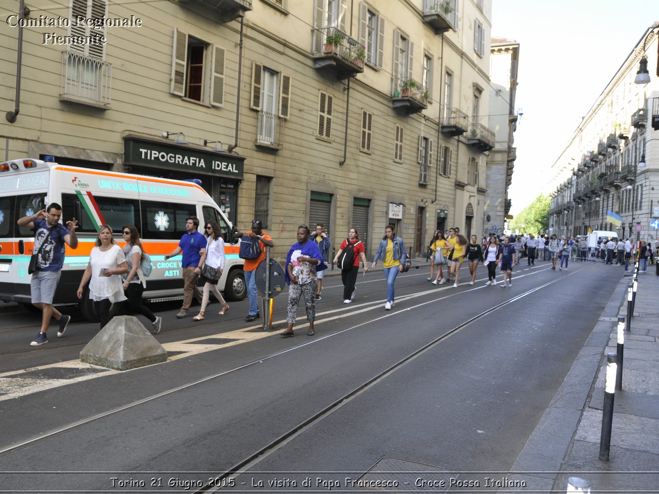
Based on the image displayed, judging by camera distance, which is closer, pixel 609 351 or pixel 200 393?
pixel 200 393

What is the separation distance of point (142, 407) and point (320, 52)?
1994 centimetres

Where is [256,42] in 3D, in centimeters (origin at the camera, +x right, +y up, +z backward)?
(-249, 698, -1963)

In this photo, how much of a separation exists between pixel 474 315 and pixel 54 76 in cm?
1088

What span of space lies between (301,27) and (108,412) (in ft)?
64.8

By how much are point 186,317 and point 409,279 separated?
11228 millimetres

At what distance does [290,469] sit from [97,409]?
1.95 m

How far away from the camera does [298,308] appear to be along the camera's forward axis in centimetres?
1186

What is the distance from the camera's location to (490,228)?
49.7 m

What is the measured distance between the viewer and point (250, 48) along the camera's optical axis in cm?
1939

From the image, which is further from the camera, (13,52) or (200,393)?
(13,52)

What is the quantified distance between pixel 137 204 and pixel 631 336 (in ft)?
28.2

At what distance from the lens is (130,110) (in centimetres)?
1534

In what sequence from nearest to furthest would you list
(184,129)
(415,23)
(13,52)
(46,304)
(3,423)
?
(3,423)
(46,304)
(13,52)
(184,129)
(415,23)

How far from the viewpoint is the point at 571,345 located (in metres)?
8.74

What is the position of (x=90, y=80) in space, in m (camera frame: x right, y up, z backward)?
(-5.94, 4.15, -14.24)

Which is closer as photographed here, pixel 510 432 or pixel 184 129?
pixel 510 432

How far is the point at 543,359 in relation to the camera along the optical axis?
25.2ft

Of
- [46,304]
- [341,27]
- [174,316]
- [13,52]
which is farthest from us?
[341,27]

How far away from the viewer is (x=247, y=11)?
61.9 ft

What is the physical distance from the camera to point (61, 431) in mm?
4319

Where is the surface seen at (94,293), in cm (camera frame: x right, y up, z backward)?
(-302, -60, -736)

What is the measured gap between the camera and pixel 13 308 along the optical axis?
1037 cm
